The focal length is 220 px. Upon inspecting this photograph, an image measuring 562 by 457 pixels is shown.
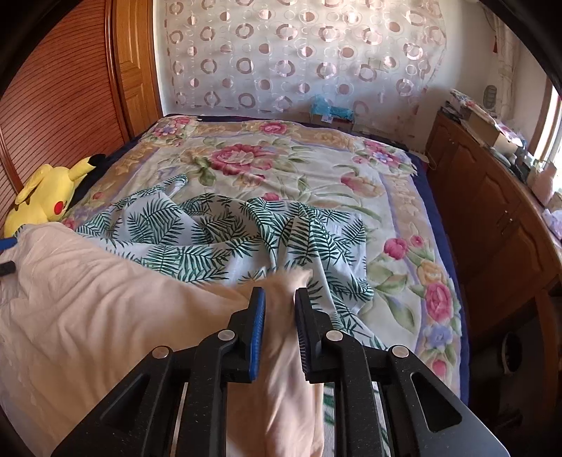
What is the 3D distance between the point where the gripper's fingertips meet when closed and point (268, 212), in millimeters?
378

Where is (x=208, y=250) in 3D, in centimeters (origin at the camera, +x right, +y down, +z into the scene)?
(-14.8, 2.5, 43.2)

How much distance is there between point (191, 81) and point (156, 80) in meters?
0.36

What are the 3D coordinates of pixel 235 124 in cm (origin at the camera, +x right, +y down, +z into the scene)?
(-23.5, -60.9, 102.4)

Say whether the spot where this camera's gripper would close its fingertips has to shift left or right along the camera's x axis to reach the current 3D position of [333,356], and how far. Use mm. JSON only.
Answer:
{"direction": "right", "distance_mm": 19}

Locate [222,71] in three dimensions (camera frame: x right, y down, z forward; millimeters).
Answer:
(-444, -1291, 1264)

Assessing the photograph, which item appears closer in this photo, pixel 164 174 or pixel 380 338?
pixel 380 338

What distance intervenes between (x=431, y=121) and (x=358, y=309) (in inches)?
65.12

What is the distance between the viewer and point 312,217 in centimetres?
49.9

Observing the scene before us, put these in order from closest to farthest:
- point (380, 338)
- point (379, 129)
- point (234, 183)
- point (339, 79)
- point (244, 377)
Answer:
1. point (244, 377)
2. point (380, 338)
3. point (234, 183)
4. point (339, 79)
5. point (379, 129)

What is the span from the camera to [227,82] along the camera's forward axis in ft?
4.38

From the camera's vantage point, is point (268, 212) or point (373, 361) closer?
point (373, 361)

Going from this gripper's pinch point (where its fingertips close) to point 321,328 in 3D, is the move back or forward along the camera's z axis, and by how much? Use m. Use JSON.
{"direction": "back", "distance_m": 0.045}

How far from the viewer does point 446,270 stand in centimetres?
52.2

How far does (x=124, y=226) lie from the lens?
0.46 metres

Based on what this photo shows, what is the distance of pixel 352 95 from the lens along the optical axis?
126.2 cm

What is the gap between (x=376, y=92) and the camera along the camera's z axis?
46.41 inches

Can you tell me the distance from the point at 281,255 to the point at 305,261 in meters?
0.05

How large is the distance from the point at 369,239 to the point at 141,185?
81.5cm

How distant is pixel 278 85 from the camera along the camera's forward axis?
1.32 m

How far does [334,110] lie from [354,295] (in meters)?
1.38

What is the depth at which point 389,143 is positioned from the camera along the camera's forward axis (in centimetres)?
129.8

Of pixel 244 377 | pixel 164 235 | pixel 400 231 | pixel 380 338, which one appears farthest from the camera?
pixel 400 231

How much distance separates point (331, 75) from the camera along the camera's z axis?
119.2cm

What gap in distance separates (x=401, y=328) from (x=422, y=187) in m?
0.69

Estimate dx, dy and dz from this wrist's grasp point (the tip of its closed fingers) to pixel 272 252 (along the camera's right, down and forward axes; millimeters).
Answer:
(-15, -9, 296)

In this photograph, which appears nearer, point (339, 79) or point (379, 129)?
point (339, 79)
